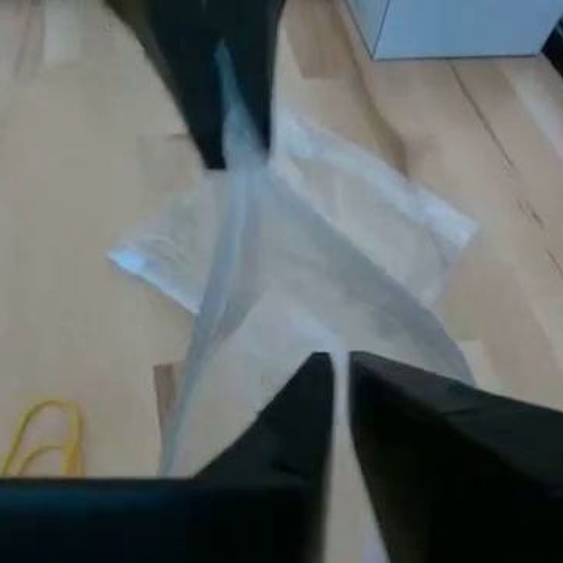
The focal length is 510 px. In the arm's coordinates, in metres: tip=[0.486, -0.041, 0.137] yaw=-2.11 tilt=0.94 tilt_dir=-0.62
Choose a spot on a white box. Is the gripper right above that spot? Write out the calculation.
White box: pixel (408, 28)
Spot straight below the gripper: (277, 497)
Gap right in the picture ≈ 0.090 m
Gap up in the picture ≈ 0.329 m
Picture right, in the arm's axes = (cos(yaw), sin(yaw)) = (cos(-2.11), sin(-2.11)) = (-0.513, -0.858)
Picture up, in the arm's axes = (-sin(yaw), cos(yaw)) = (0.858, -0.513)
Move = gap right * picture right + gap up * picture up = 0.090 * (-0.513, -0.858) + 0.329 * (0.858, -0.513) = (0.236, -0.246) m
Target = tip + move = (0.486, -0.041) + (0.236, -0.246) = (0.722, -0.287) m
Length of the move = sqrt(0.236^2 + (-0.246)^2) = 0.341 m
Lined up (within 0.02 m)? 0.341 >= 0.02, so no
